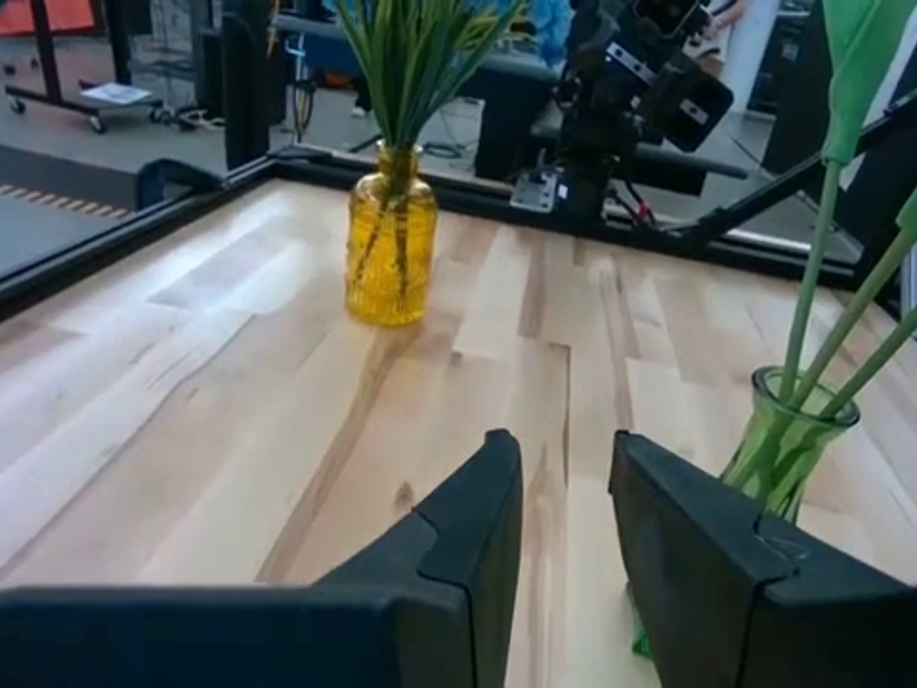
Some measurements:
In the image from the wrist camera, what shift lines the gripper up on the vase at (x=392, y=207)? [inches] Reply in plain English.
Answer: The sideways and vertical offset from the gripper's axis to the vase at (x=392, y=207) is 3.9in left and 0.0in up.
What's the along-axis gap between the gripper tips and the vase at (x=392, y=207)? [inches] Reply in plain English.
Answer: Along where the gripper points, the separation between its tips and the vase at (x=392, y=207) is 13.7in.
